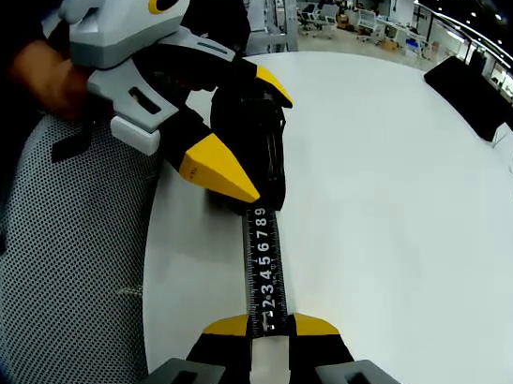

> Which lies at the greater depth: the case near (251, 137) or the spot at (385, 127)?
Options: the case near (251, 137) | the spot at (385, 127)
the spot at (385, 127)
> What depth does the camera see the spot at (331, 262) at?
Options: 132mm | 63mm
132mm
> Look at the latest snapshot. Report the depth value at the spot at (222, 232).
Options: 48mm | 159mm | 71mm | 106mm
159mm
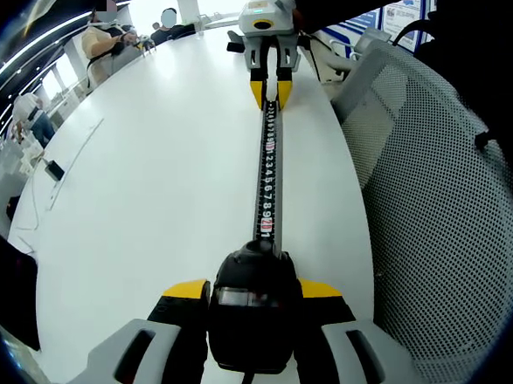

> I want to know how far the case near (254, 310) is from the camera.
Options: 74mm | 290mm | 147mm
74mm
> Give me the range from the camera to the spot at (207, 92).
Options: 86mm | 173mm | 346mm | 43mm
346mm
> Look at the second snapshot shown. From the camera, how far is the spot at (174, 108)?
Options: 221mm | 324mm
324mm
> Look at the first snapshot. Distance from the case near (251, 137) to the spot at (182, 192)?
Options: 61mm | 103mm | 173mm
103mm
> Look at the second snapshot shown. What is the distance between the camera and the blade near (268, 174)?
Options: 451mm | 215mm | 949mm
215mm
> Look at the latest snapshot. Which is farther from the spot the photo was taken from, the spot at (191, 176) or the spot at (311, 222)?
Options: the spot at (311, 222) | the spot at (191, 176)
the spot at (191, 176)
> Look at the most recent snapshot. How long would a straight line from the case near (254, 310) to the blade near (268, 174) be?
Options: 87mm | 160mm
160mm
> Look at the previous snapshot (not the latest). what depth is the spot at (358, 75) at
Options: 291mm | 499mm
291mm
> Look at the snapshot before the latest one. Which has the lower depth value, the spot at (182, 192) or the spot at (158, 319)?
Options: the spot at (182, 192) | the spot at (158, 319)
the spot at (158, 319)
